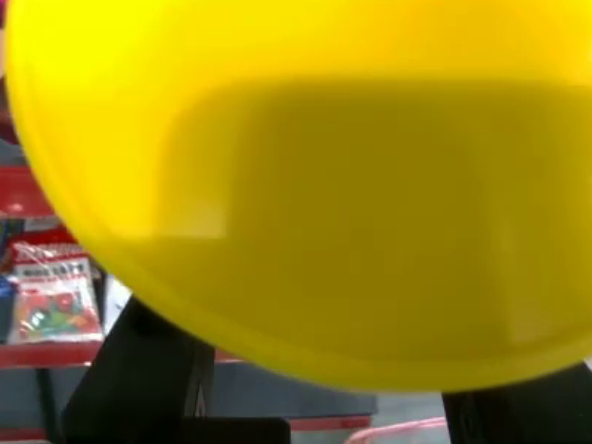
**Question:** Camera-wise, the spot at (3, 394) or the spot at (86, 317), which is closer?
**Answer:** The spot at (86, 317)

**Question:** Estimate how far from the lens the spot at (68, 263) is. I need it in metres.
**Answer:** 0.692 m

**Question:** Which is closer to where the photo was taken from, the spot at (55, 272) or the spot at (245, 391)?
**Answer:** The spot at (55, 272)

